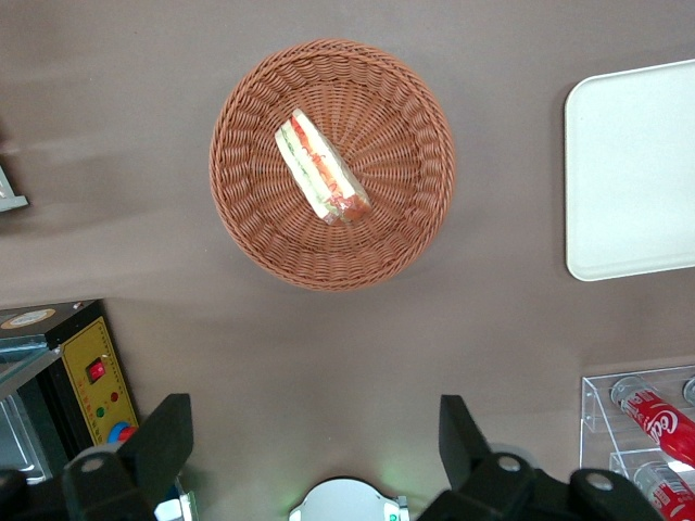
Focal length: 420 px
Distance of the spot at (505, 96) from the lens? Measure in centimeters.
Looks like 52.2 cm.
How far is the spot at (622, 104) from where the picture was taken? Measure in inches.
I'd estimate 20.5 in.
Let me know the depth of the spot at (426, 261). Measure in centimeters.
Roughly 58.8 cm from the viewpoint.
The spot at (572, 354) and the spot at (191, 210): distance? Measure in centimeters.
59.1 cm
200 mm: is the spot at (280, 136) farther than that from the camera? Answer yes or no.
Yes.
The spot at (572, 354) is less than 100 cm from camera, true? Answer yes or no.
Yes.
